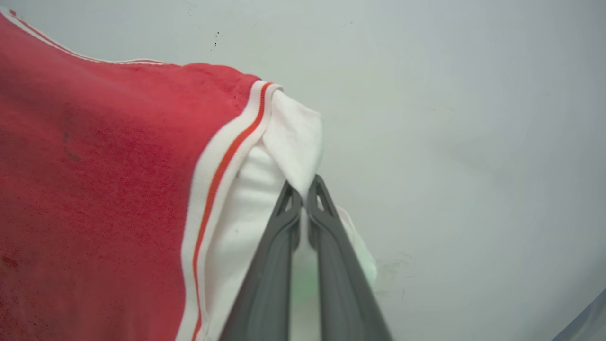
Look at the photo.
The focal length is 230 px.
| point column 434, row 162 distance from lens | 566 millimetres |
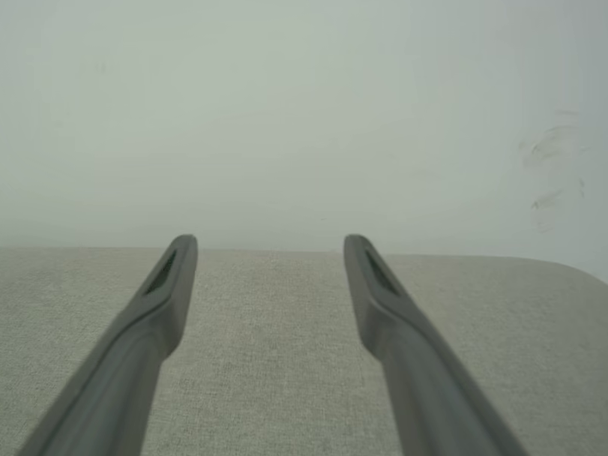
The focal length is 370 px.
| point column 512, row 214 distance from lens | 659 millimetres |
